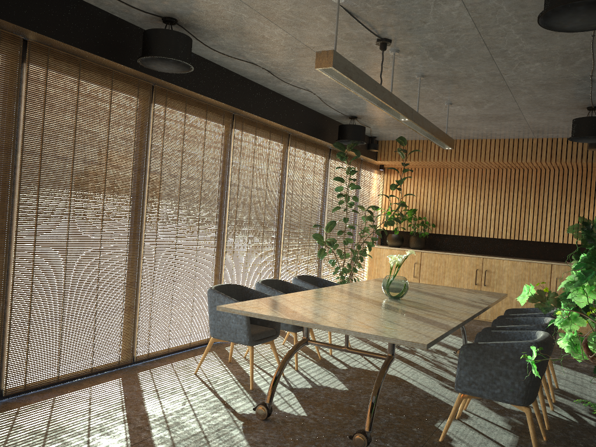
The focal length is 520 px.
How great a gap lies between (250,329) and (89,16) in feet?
10.7

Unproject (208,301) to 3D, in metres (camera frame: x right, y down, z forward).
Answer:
(-0.94, 0.82, 5.44)

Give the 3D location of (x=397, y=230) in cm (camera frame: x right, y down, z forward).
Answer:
(221, 16, 1144)

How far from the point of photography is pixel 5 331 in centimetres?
438

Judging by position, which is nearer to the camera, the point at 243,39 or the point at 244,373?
the point at 243,39

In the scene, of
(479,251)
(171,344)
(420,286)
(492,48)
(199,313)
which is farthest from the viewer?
(479,251)

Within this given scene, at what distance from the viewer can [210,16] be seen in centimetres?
468

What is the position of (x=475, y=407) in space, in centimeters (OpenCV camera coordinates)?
(175, 181, 507)

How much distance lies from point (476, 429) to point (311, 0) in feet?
12.8

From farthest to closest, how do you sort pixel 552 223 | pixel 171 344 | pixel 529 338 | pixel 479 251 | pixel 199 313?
pixel 479 251 > pixel 552 223 > pixel 199 313 > pixel 171 344 > pixel 529 338

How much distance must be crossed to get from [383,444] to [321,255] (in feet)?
16.9

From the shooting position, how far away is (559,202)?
10.1 meters

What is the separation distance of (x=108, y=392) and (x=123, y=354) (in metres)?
0.77

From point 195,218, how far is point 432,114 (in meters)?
4.05

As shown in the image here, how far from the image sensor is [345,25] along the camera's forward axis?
467cm

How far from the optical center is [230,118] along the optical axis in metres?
6.81

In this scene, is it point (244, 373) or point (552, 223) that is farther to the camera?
point (552, 223)

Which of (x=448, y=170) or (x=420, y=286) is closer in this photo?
(x=420, y=286)

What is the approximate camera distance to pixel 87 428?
156 inches

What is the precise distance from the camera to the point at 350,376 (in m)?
5.81

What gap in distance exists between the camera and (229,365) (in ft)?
19.3

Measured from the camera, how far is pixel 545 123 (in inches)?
317

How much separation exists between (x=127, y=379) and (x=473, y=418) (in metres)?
3.36
